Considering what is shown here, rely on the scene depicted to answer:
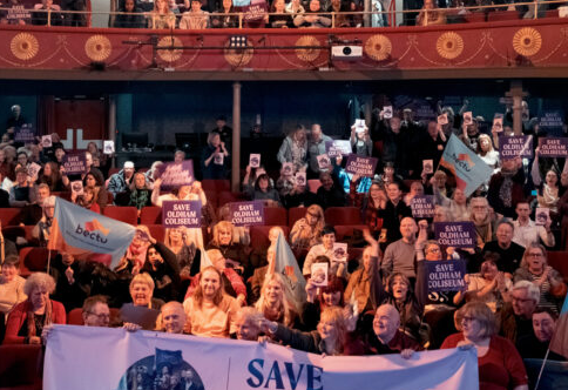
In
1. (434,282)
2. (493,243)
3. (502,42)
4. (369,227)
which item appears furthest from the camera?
(502,42)

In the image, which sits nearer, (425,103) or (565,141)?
(565,141)

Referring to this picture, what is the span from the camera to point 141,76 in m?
17.5

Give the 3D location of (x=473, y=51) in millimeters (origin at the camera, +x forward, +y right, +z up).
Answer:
(17287, 3417, 2590)

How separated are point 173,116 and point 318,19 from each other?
607cm

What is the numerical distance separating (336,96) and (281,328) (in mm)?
17188

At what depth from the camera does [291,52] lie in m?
17.7

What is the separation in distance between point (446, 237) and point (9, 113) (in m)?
15.8

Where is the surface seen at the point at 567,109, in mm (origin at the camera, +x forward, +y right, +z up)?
(22393, 6620, 1984)

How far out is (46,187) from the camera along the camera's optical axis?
1250 centimetres

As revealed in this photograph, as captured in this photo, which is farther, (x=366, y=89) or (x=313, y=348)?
(x=366, y=89)

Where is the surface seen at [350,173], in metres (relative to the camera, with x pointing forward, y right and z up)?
(14.01, 0.97, 0.32)

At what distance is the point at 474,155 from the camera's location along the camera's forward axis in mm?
12628

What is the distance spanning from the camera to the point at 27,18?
17800 millimetres

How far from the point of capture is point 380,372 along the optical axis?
20.0ft

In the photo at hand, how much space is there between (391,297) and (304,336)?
212 cm

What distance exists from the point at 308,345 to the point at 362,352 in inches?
15.4

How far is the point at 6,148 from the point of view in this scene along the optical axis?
15881 mm

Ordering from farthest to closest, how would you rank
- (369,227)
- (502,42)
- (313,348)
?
(502,42), (369,227), (313,348)

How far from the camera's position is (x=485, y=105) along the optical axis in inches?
953

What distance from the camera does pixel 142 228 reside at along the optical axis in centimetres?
1009

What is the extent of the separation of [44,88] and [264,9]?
4.74 metres

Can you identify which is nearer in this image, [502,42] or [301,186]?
[301,186]
